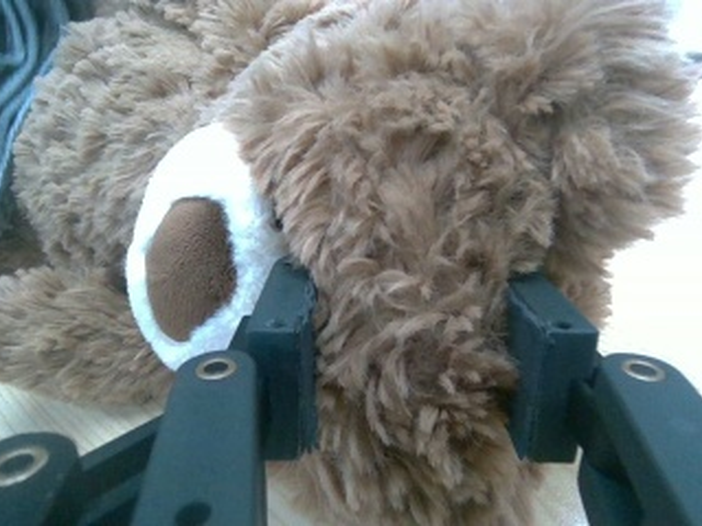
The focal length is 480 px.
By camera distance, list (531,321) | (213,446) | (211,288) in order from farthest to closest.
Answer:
1. (211,288)
2. (531,321)
3. (213,446)

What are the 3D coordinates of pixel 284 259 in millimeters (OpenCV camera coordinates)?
(-13, -1, 93)

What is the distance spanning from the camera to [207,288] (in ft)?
0.325

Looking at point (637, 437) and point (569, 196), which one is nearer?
point (637, 437)

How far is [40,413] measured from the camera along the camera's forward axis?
0.193m

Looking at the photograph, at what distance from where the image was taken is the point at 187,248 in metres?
0.098

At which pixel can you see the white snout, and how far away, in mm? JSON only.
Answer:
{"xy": [191, 239], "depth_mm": 98}

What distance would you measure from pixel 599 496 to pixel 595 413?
0.011m

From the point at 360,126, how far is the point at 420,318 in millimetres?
34

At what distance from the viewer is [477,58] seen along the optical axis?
0.081m

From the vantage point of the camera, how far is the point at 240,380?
0.208 ft

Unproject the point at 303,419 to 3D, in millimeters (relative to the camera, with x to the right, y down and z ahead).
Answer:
(-7, 24, 75)

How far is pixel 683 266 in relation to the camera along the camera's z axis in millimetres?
179

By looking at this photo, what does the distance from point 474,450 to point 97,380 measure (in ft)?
0.462

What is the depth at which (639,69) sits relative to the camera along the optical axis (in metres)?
0.078

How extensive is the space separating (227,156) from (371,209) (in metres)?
0.034

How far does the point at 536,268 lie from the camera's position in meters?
0.085
